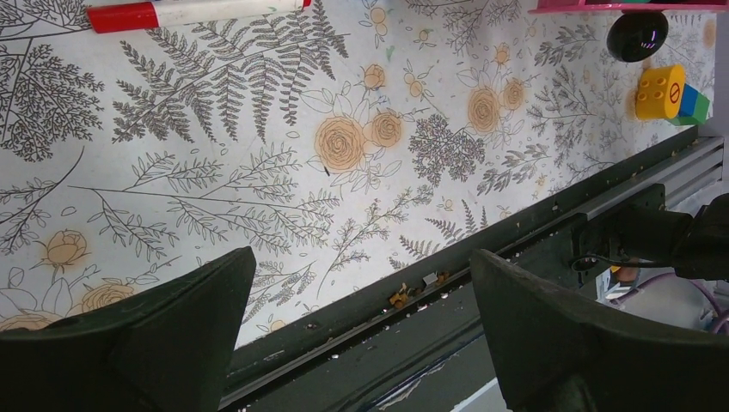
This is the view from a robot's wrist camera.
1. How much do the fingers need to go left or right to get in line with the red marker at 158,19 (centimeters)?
Probably 11.0 centimeters left.
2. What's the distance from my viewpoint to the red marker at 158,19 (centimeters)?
That's 19.7 centimeters.
